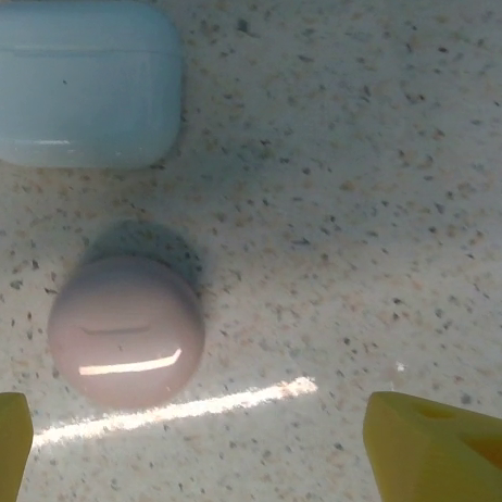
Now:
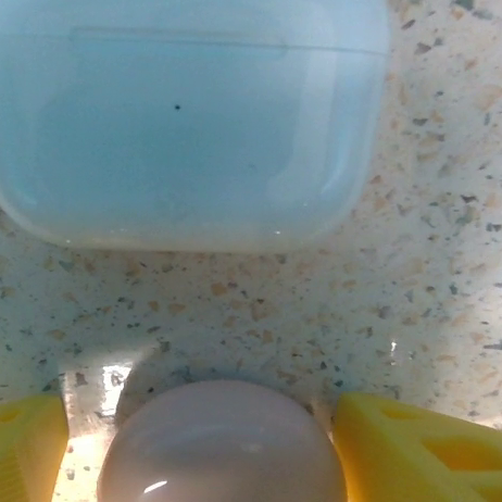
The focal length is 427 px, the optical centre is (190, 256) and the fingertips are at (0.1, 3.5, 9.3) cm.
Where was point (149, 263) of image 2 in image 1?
[74, 187]
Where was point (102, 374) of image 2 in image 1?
[49, 261]
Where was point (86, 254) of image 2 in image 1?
[36, 181]
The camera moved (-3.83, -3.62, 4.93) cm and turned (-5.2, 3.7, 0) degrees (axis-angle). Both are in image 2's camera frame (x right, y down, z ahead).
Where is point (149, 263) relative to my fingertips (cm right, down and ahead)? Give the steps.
In image 1: (74, 187)
Lens distortion: small
Without the rotation = (74, 187) rotated by (5.2, -3.7, 0) degrees = (41, 145)
Shift in y = 145 − 263 = -118 px
Pixels from centre = 145 − 256 = -111 px
Depth = (focal length × move down − pixels from centre × move ahead) / shift = (427 × (-3.62) − (-111) × 4.93) / (-118) = (-1545.74 − (-547.23)) / (-118) = -998.51 / (-118) = 8.5 cm
Right of the camera = (x − centre x) × depth / focal length = (149 − 190) × 8.5 / 427 = -0.8 cm
Down from the camera = (y − centre y) × depth / focal length = (263 − 256) × 8.5 / 427 = 0.1 cm
From the fingertips = (right, down, depth) − fingertips = (-0.8, 0.1, 8.5) − (0.1, 3.5, 9.3) = (-0.9, -3.4, -0.8) cm
Between the fingers? no
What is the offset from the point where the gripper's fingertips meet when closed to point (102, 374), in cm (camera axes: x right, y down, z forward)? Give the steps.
In image 1: (49, 261)
Lens distortion: small
Without the rotation = (49, 261) rotated by (5.2, -3.7, 0) degrees = (17, 222)
Shift in y = 222 − 374 = -152 px
Pixels from centre = 222 − 256 = -34 px
Depth = (focal length × move down − pixels from centre × move ahead) / shift = (427 × (-3.62) − (-34) × 4.93) / (-152) = (-1545.74 − (-167.62)) / (-152) = -1378.12 / (-152) = 9.1 cm
Right of the camera = (x − centre x) × depth / focal length = (102 − 190) × 9.1 / 427 = -1.9 cm
Down from the camera = (y − centre y) × depth / focal length = (374 − 256) × 9.1 / 427 = 2.5 cm
From the fingertips = (right, down, depth) − fingertips = (-1.9, 2.5, 9.1) − (0.1, 3.5, 9.3) = (-2.0, -1.0, -0.2) cm
Between the fingers? maybe
